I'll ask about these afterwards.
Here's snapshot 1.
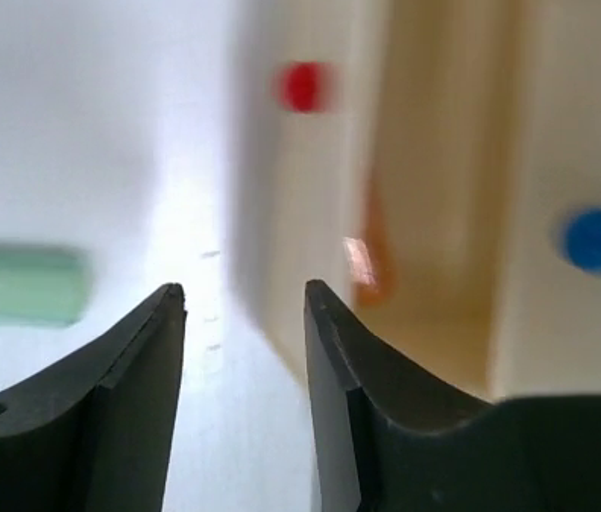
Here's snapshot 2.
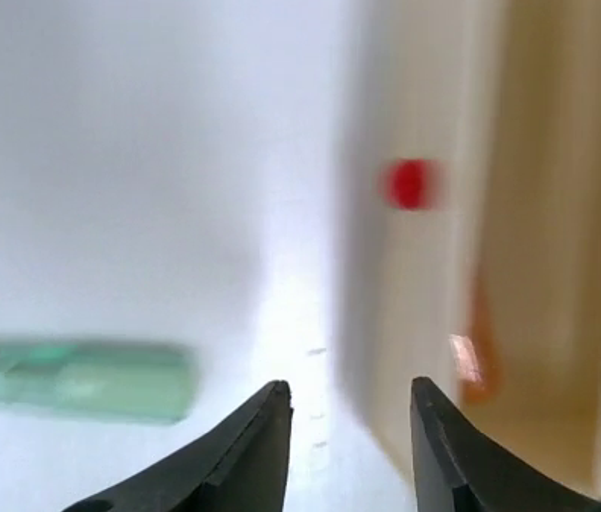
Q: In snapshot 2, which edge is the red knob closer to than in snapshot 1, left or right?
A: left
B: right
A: B: right
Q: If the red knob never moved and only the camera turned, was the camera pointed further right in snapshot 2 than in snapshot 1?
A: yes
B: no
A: B: no
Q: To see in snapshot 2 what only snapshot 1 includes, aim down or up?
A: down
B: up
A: A: down
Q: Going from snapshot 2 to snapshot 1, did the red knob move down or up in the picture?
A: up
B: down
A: A: up
